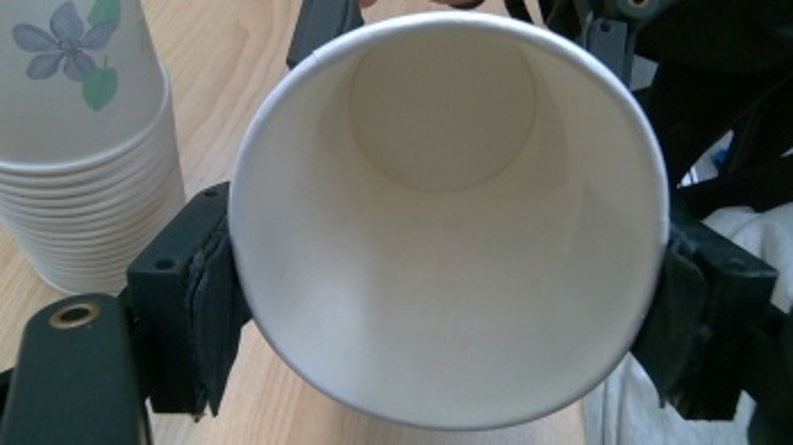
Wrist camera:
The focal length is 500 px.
Which is further into the scene, the white cloth at (646, 443) or the white paper cup at (448, 196)?
the white cloth
To pick up the white paper cup at (448, 196), how wide is it across?
roughly 0.068 meters
What's the spatial distance between the white cloth at (646, 443) and the white paper cup at (448, 196)?
roughly 0.162 meters
